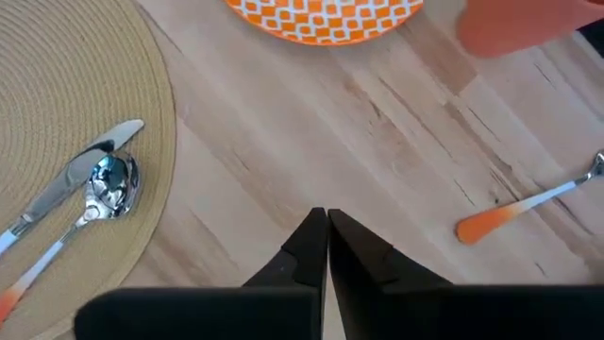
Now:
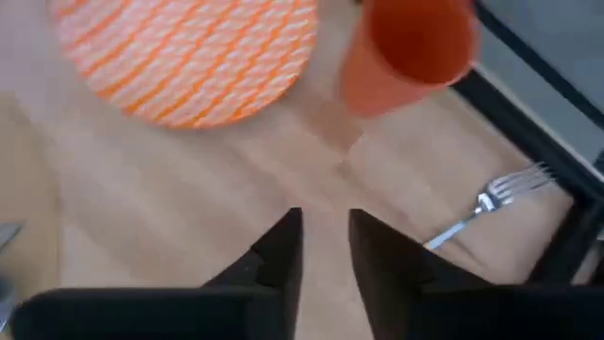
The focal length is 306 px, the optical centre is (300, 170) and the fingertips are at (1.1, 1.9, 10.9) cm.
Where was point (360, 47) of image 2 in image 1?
out of view
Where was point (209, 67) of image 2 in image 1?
out of view
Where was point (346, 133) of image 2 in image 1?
[460, 74]
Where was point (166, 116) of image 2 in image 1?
[288, 31]
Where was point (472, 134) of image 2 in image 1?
[601, 89]
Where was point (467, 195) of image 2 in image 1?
[584, 155]
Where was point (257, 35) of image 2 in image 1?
out of view
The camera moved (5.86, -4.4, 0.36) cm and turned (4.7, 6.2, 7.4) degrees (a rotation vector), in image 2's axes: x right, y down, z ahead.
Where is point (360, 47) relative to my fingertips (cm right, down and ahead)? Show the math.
Match in image 1: out of view, so can't triangulate
Depth by eye ≈ 19.7 cm
Right of the camera = (x − centre x) × depth / focal length = (360 − 300) × 19.7 / 306 = 3.9 cm
Down from the camera = (y − centre y) × depth / focal length = (47 − 170) × 19.7 / 306 = -7.9 cm
From the fingertips = (right, down, depth) − fingertips = (3.9, -7.9, 19.7) − (1.1, 1.9, 10.9) = (2.8, -9.8, 8.8) cm
Is that point where the fingertips would close? no
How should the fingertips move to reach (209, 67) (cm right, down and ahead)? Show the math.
Match in image 1: out of view, so can't triangulate
Depth by eye ≈ 26.6 cm
Right of the camera = (x − centre x) × depth / focal length = (209 − 300) × 26.6 / 306 = -7.9 cm
Down from the camera = (y − centre y) × depth / focal length = (67 − 170) × 26.6 / 306 = -9.0 cm
From the fingertips = (right, down, depth) − fingertips = (-7.9, -9.0, 26.6) − (1.1, 1.9, 10.9) = (-9.0, -10.9, 15.7) cm
Is that point where the fingertips would close? no
